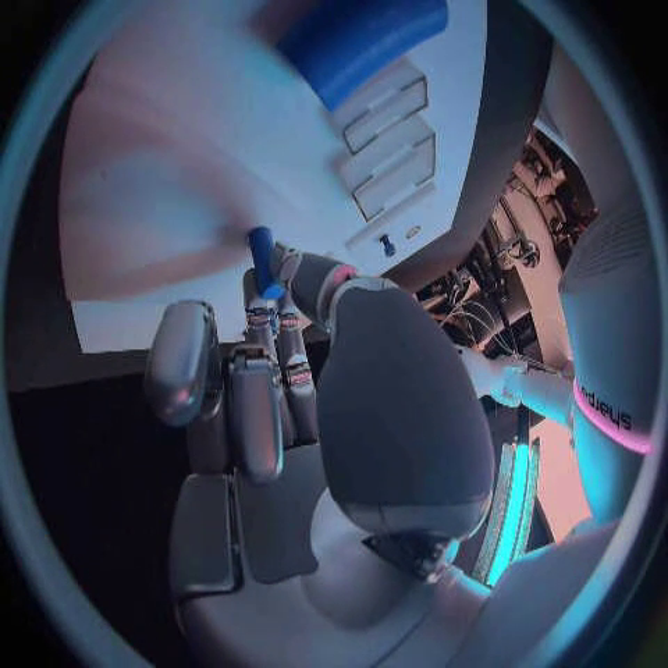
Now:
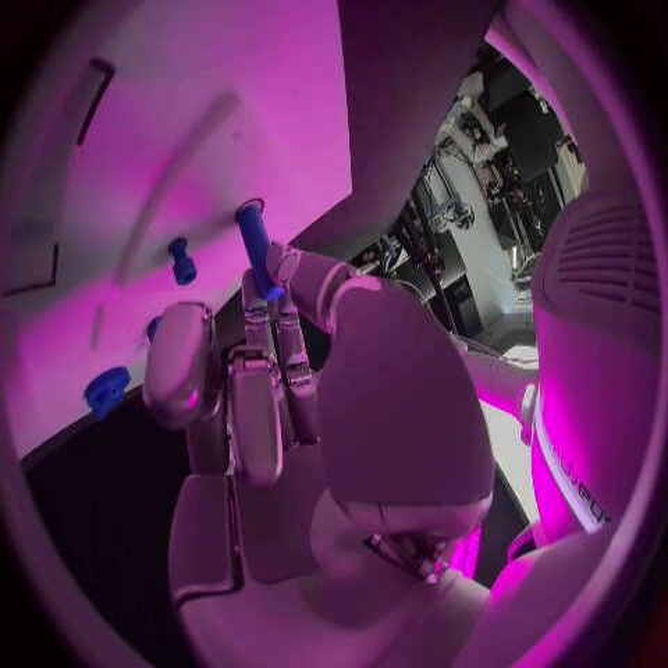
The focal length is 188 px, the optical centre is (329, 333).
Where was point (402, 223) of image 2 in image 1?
[474, 256]
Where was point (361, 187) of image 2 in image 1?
[455, 226]
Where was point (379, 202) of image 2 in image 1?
[461, 237]
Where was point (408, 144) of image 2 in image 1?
[484, 200]
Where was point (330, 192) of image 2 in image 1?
[441, 228]
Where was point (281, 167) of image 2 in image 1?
[431, 212]
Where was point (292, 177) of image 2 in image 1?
[432, 217]
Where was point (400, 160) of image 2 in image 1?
[479, 209]
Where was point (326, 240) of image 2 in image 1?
[425, 260]
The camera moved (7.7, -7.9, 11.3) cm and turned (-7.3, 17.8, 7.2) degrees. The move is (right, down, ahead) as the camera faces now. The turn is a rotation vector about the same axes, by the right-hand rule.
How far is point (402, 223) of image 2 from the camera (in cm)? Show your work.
Match in image 1: (474, 256)
Lens distortion: too large to triangulate
Depth ~ 50.5 cm
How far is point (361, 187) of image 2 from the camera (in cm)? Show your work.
Match in image 1: (455, 226)
Lens distortion: too large to triangulate
Depth ~ 19.5 cm
